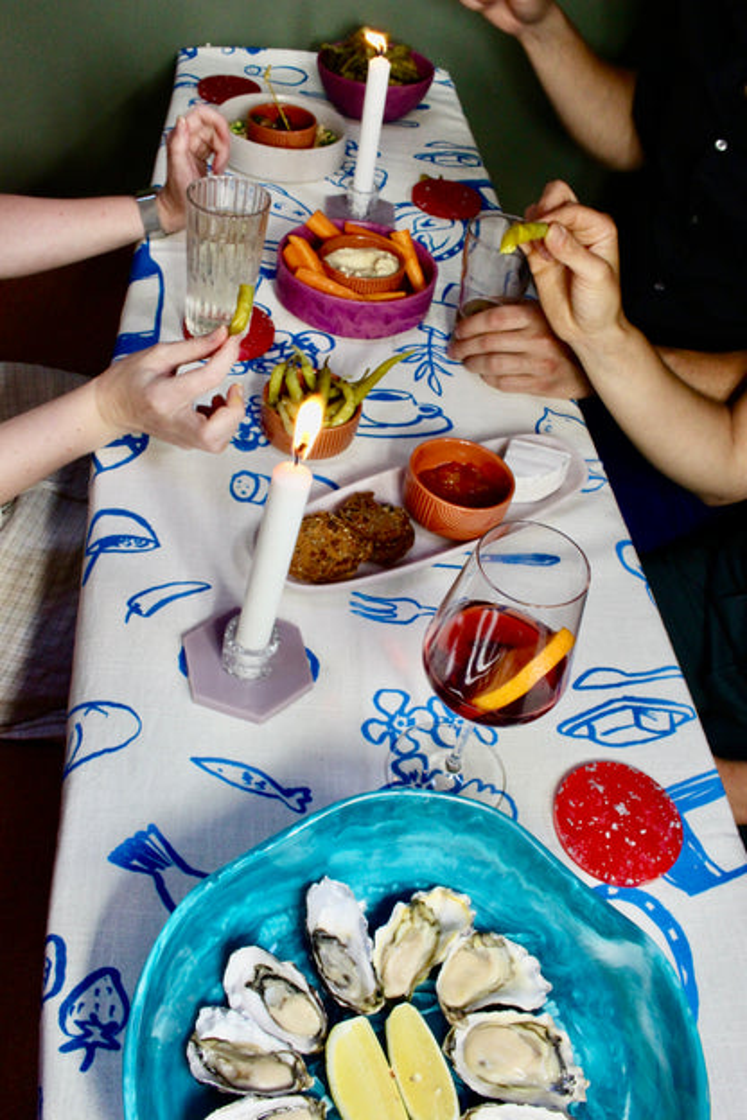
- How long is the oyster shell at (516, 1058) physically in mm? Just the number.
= 83
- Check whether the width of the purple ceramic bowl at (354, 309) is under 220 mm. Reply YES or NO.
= YES
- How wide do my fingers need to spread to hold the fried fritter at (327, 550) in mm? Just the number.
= 59
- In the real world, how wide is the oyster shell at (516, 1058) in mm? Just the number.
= 50
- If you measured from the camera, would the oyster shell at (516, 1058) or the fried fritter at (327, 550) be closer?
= oyster shell
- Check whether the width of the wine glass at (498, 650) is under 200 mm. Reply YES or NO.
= YES
